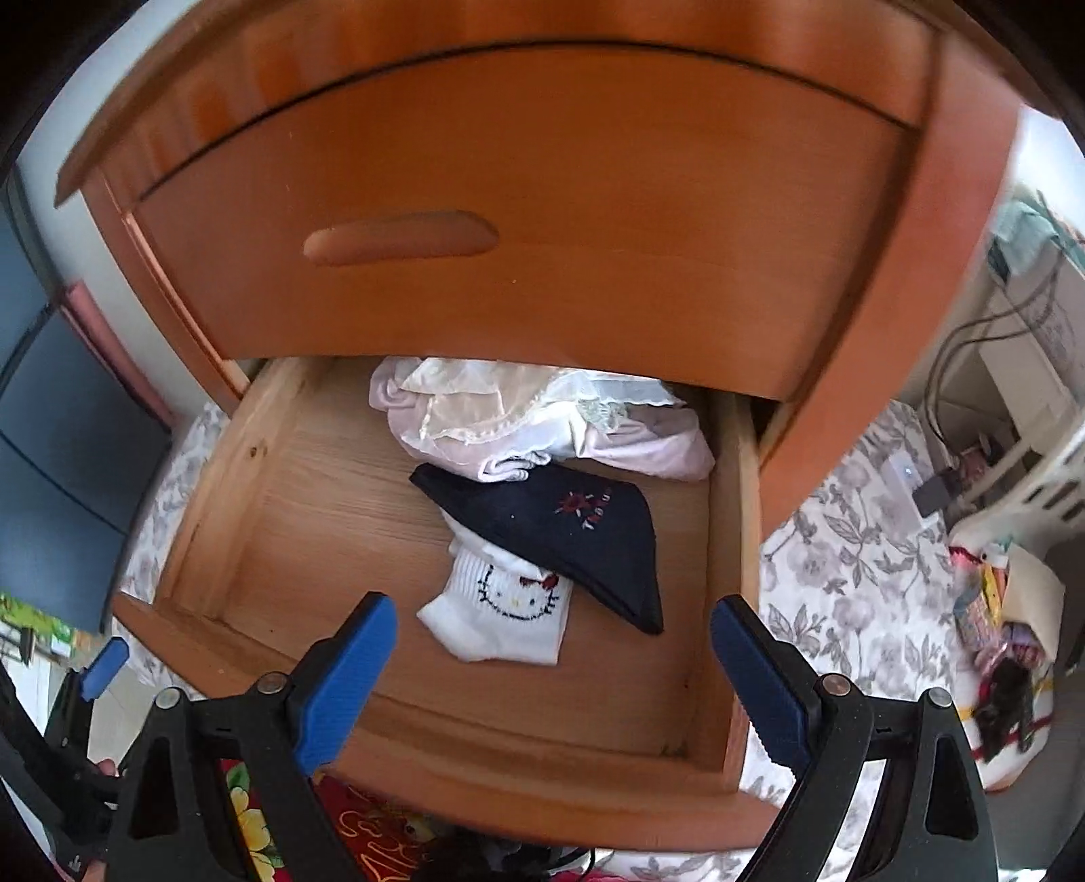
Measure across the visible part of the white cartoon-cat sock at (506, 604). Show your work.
True size ≈ 7.3 cm
Endpoints: (445, 586), (566, 622)
Size in pixels = √((566 - 445)² + (622 - 586)²) = 126 px
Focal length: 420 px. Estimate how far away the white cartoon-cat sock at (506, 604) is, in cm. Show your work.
Depth = focal length × true size / size in pixels = 420 × 7.3 / 126 = 24.3 cm
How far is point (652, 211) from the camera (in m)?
0.120
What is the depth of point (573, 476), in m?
0.237
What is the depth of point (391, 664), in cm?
22.4
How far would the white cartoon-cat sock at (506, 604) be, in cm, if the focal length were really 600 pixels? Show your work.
Depth = focal length × true size / size in pixels = 600 × 7.3 / 126 = 34.8 cm
